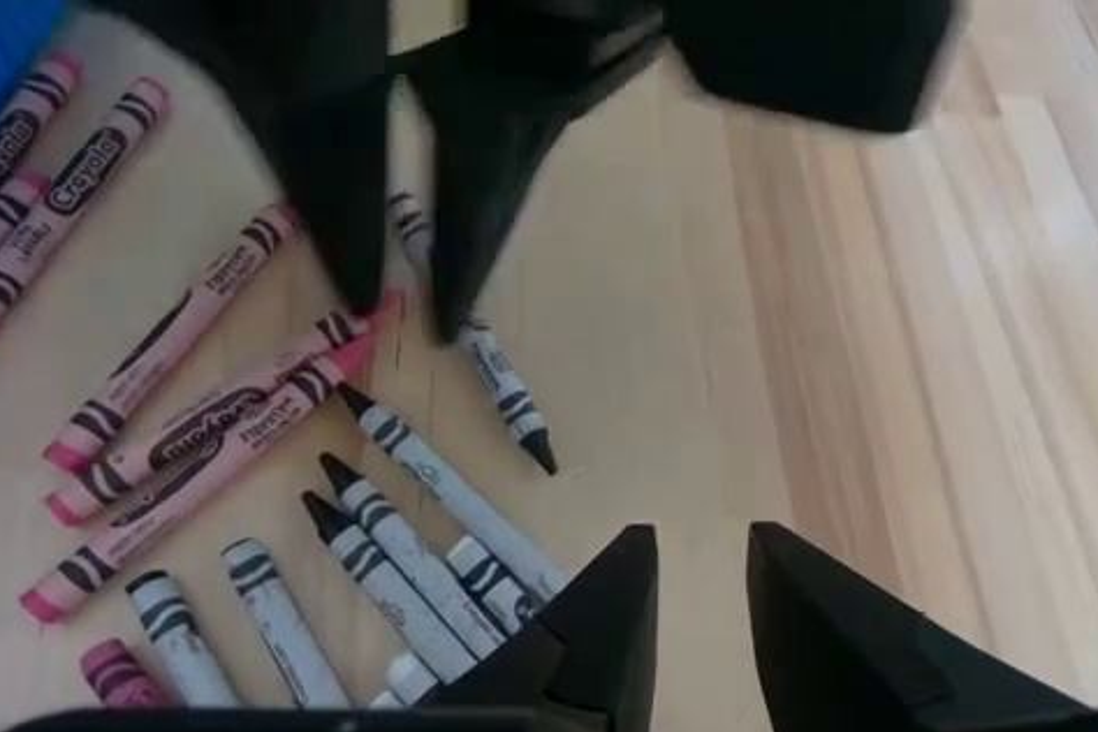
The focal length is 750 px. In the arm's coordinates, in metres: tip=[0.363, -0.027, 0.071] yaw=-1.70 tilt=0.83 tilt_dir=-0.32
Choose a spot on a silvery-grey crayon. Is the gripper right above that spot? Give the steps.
Silvery-grey crayon: pixel (255, 577)
Where the gripper would land: (617, 643)
Error right in the image ≈ -0.081 m
Error up in the image ≈ 0.010 m
Image right, in the arm's axes = (cos(yaw), sin(yaw)) = (cos(-1.70), sin(-1.70)) = (-0.129, -0.992)
Image up, in the arm's axes = (-sin(yaw), cos(yaw)) = (0.992, -0.129)
Move = error right · image right + error up · image up = -0.081 · (-0.129, -0.992) + 0.010 · (0.992, -0.129) = (0.020, 0.079) m
New position = tip + move = (0.363, -0.027) + (0.020, 0.079) = (0.383, 0.052) m
Distance to move = √(0.020² + 0.079²) = 0.081 m
Lined up (within 0.02 m)? 0.081 ≥ 0.02, so no
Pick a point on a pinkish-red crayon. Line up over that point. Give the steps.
Pinkish-red crayon: pixel (8, 274)
Where the gripper would land: (617, 643)
Error right in the image ≈ -0.150 m
Error up in the image ≈ 0.078 m
Image right, in the arm's axes = (cos(yaw), sin(yaw)) = (cos(-1.70), sin(-1.70)) = (-0.129, -0.992)
Image up, in the arm's axes = (-sin(yaw), cos(yaw)) = (0.992, -0.129)
Move = error right · image right + error up · image up = -0.150 · (-0.129, -0.992) + 0.078 · (0.992, -0.129) = (0.097, 0.139) m
New position = tip + move = (0.363, -0.027) + (0.097, 0.139) = (0.460, 0.112) m
Distance to move = √(0.097² + 0.139²) = 0.169 m
Lined up to begin with (within 0.02 m)? 0.169 ≥ 0.02, so no
